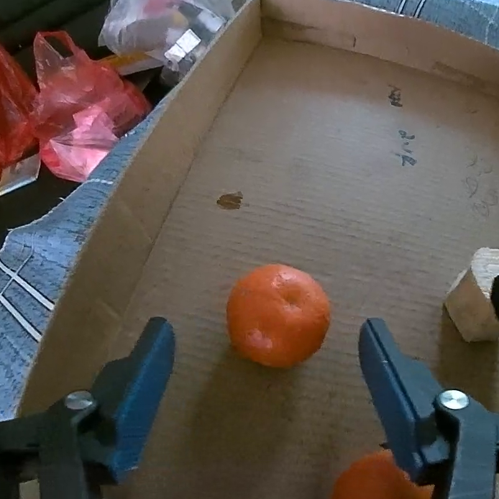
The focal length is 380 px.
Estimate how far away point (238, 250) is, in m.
0.159
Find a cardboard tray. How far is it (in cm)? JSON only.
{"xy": [184, 153], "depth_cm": 17.4}
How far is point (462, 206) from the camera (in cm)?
17.9
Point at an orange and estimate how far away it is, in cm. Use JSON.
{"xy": [278, 324], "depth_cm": 11.2}
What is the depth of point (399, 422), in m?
0.075
